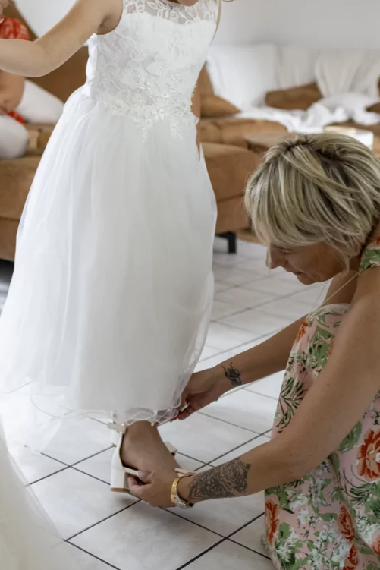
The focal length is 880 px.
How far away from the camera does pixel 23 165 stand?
328 cm

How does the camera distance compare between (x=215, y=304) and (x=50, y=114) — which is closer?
(x=215, y=304)

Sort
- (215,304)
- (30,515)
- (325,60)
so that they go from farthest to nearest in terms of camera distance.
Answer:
(325,60) → (215,304) → (30,515)

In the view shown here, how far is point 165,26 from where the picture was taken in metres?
1.89

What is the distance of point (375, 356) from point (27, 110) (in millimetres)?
2864

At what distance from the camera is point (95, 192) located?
1.86 m

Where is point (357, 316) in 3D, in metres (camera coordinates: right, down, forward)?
(0.26, 0.05, 1.39)

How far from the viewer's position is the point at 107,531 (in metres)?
1.78

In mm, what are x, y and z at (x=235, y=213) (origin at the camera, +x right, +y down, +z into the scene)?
(194, -304, 3722)

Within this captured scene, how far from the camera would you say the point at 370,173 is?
1.45m

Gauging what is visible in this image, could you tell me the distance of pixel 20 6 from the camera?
4.75 m

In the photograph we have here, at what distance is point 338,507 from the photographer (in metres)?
1.58

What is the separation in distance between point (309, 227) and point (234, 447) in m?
0.90

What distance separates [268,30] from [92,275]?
210 inches

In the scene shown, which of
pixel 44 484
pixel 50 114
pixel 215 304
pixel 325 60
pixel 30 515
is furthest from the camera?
pixel 325 60

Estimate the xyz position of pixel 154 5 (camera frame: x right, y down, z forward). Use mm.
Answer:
(-78, -607, 1872)

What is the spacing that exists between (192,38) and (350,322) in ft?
2.86

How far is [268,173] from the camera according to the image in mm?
1451

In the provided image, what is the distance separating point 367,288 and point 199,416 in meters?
1.06

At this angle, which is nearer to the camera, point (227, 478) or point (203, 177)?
point (227, 478)

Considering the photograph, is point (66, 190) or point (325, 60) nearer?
point (66, 190)

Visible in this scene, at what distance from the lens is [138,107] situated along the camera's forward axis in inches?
75.9

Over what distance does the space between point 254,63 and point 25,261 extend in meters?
4.29
